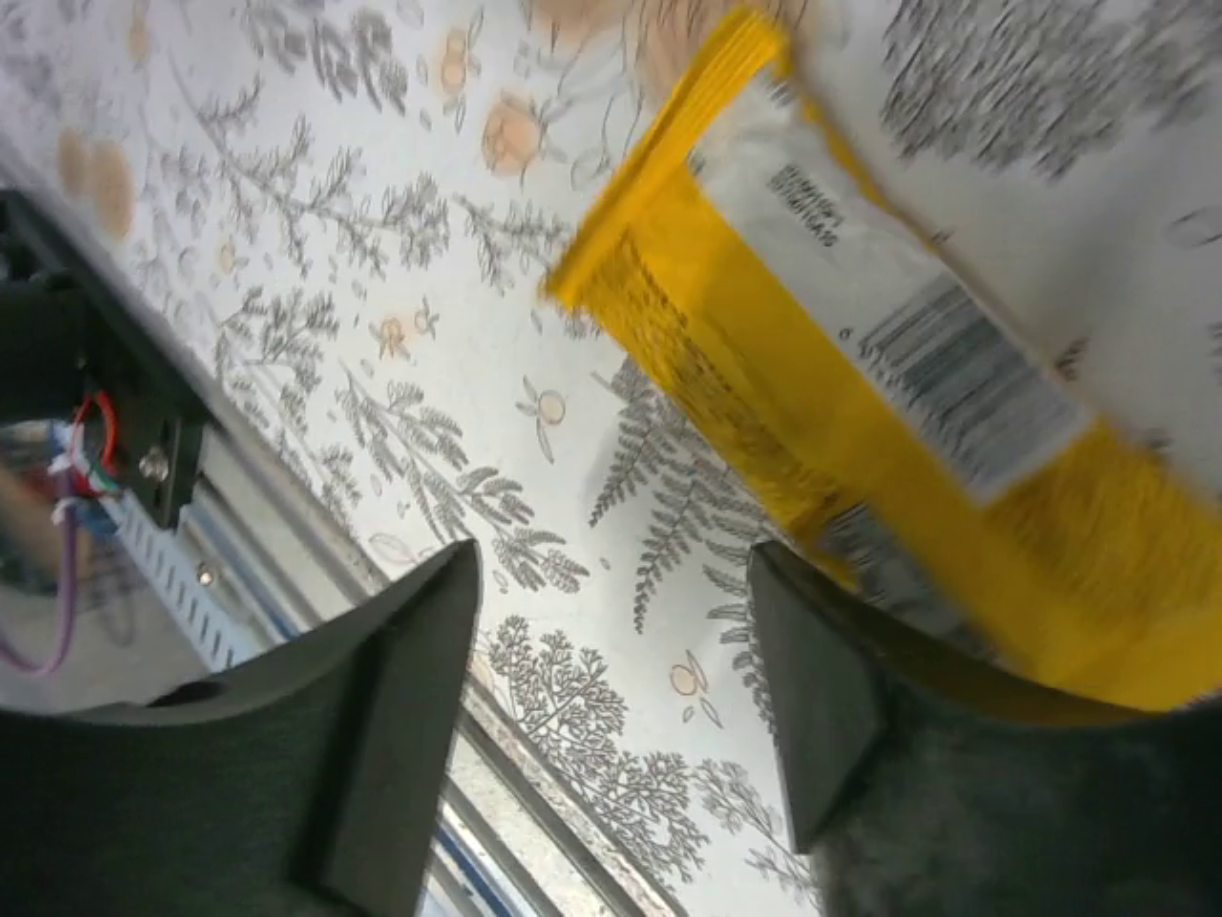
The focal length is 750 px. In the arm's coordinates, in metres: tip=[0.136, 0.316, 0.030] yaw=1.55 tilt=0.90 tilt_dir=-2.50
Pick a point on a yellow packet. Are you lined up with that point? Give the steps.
Yellow packet: at (850, 373)
Spot straight below the gripper: (687, 530)
Offset right in the image ~ 0.042 m
Offset up in the image ~ 0.039 m
Image right, in the arm's axes = (cos(yaw), sin(yaw)) = (cos(1.55), sin(1.55)) = (0.021, 1.000)
Image up, in the arm's axes = (-sin(yaw), cos(yaw)) = (-1.000, 0.021)
Move = offset right * image right + offset up * image up = 0.042 * (0.021, 1.000) + 0.039 * (-1.000, 0.021) = (-0.038, 0.043) m
Goal = tip + move = (0.136, 0.316) + (-0.038, 0.043) = (0.098, 0.359) m
Length of the move = sqrt((-0.038)**2 + 0.043**2) = 0.057 m
Lined up (within 0.02 m)? 0.057 >= 0.02, so no
